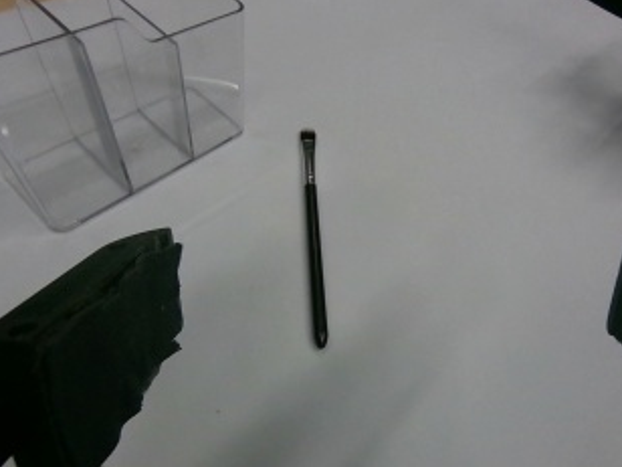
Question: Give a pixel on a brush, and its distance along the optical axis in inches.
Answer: column 314, row 239, 10.0 inches

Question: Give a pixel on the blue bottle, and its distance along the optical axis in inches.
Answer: I can't tell, because I don't see any blue bottle.

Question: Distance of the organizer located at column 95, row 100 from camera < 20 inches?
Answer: yes

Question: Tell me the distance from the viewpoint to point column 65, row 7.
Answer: 13.7 inches

